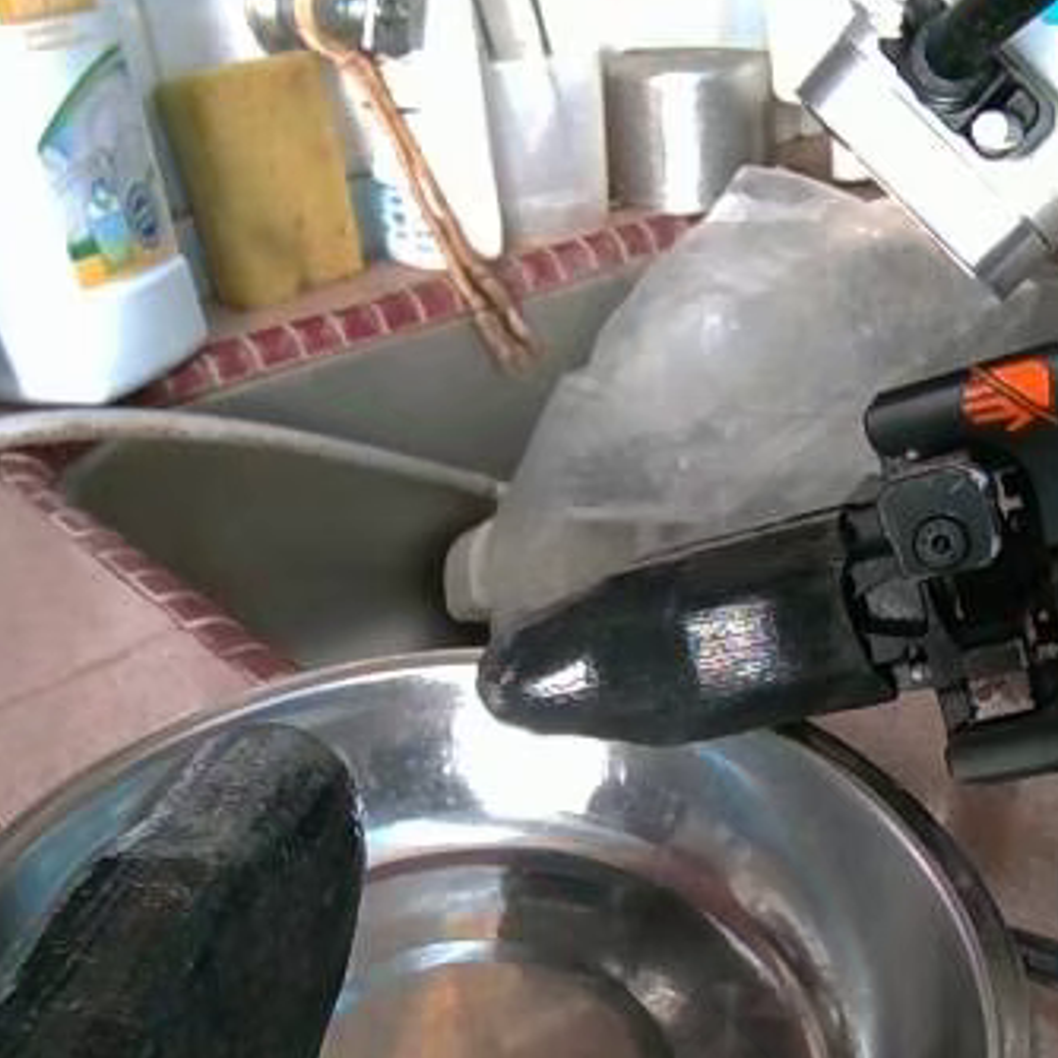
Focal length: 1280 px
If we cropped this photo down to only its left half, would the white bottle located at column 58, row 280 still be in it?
Yes.
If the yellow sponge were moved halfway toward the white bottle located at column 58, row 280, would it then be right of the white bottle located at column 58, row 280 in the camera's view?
Yes.
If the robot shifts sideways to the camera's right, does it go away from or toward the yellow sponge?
Away from.
